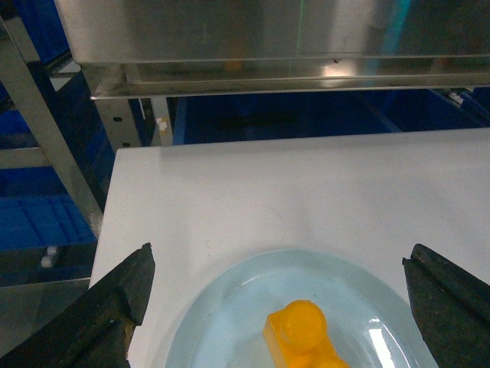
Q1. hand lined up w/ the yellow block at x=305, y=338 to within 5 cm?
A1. no

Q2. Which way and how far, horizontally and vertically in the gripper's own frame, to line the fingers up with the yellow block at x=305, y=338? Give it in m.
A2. 0.020 m right and 0.080 m down

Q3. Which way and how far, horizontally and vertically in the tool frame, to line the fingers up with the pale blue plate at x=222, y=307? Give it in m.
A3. 0.029 m left and 0.117 m down

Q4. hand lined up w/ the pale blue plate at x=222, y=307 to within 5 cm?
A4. no

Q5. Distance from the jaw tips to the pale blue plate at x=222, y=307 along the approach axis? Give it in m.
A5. 0.077 m

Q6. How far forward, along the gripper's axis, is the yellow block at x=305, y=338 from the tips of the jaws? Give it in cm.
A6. 2.7 cm

